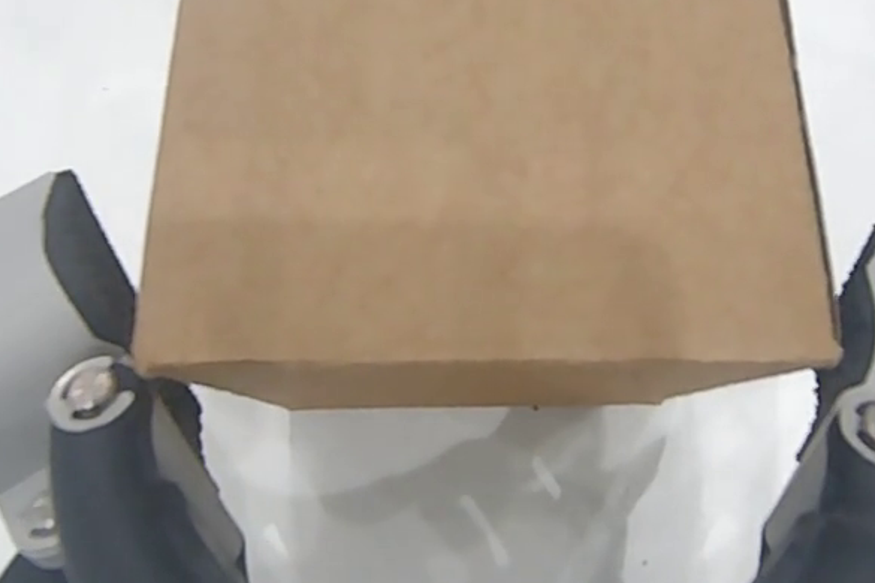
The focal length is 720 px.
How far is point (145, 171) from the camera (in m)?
0.168
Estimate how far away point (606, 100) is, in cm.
8.8
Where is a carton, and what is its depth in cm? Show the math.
Location: (482, 99)
Opposite edges: (169, 70), (795, 65)
Span in the image = sqrt((795 - 169)**2 + (70 - 65)**2) = 626 px
Real span ~ 8.0 cm
Depth = focal length * real span / span in the image = 720 * 8.0 / 626 = 9.2 cm
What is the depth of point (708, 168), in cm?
8.6
